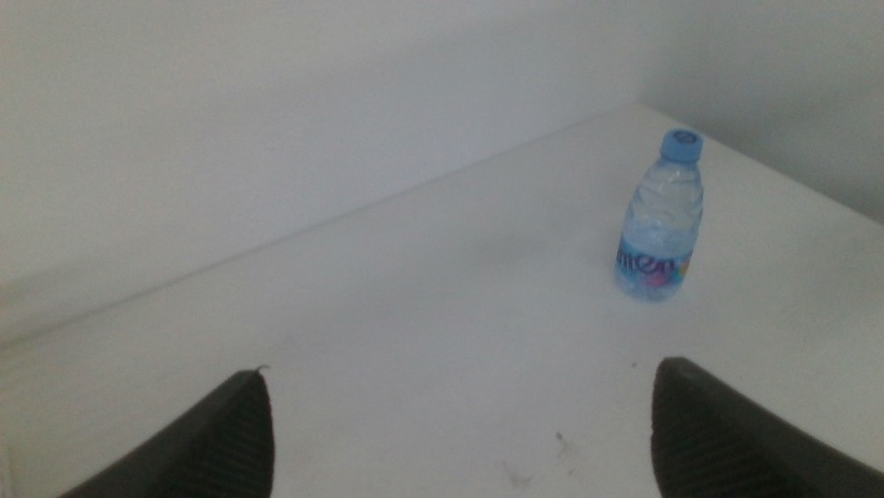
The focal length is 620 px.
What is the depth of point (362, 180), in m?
0.70
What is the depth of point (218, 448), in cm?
9.2
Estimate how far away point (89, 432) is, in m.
0.51
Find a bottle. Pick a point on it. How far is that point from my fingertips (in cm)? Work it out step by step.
Where the fingertips would meet: at (468, 402), depth ≈ 11.9 cm
Bottle: at (665, 213), depth ≈ 52.9 cm
Forward = object depth - fingertip depth = 52.9 - 11.9 = 41.0 cm
Right of the fingertips ≈ 17.9 cm
Down from the fingertips ≈ -6.1 cm
Straight-line distance = sqrt(forward^2 + right^2 + down^2) = sqrt(41.0^2 + 17.9^2 + (-6.1)^2) = 45.2 cm
